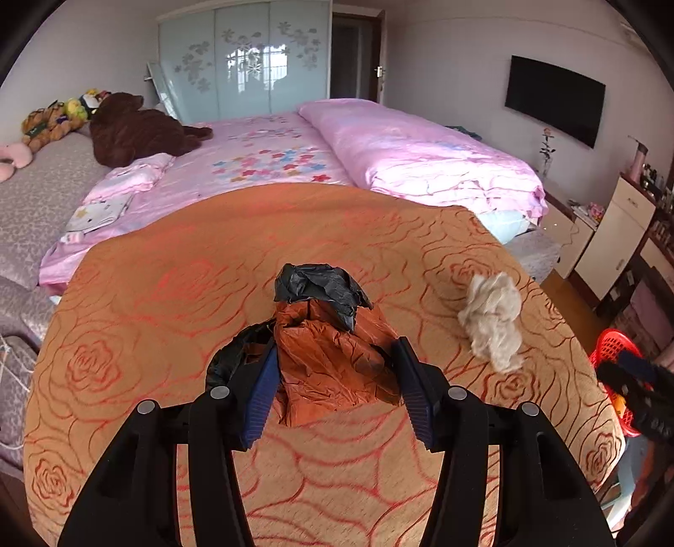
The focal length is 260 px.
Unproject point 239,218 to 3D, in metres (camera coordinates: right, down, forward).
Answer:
(-0.129, -0.082, 0.319)

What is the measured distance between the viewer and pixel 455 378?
17.4 cm

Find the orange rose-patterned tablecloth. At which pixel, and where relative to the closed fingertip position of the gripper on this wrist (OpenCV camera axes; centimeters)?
[169, 303], offset (-15.8, -1.4, 7.7)

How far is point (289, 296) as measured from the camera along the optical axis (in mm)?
106

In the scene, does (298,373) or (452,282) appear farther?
(452,282)

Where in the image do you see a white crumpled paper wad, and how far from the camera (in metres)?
[491,320], 0.176 metres

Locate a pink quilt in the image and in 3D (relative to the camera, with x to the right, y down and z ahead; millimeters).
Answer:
(413,151), at (218, -369, 655)

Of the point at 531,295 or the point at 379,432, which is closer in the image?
the point at 379,432

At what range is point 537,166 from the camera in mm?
1441

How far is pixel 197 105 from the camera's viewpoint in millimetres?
2431

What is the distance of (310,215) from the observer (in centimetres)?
32.6

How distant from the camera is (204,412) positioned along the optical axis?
0.060 meters

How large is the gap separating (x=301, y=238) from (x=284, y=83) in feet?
11.406

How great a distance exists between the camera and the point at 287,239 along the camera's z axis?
0.285 meters

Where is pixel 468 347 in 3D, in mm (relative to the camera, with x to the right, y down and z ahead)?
(111, 57, 194)

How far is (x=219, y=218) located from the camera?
32.3cm

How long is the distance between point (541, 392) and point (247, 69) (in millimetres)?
3753

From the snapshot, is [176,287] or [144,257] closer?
[176,287]

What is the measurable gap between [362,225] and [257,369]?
25.6 cm

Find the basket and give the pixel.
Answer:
[607,345]

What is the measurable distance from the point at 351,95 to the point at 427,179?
350.3 cm
